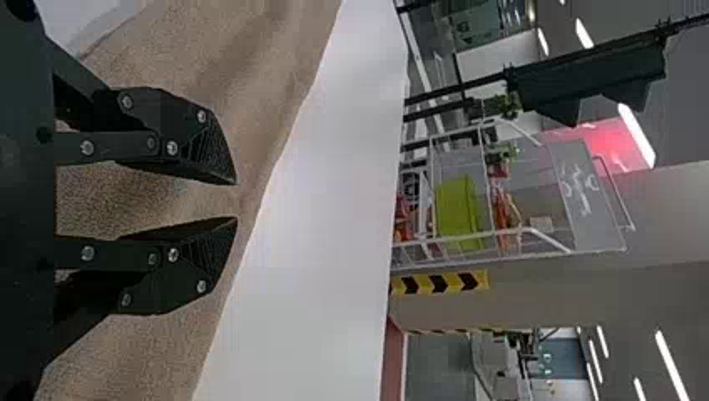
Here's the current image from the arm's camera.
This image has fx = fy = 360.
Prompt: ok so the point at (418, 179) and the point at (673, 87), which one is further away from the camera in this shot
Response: the point at (673, 87)

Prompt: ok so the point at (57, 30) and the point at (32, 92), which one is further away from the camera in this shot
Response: the point at (57, 30)

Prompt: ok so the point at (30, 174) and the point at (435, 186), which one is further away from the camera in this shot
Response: the point at (435, 186)

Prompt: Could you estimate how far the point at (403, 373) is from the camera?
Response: about 9.9 ft

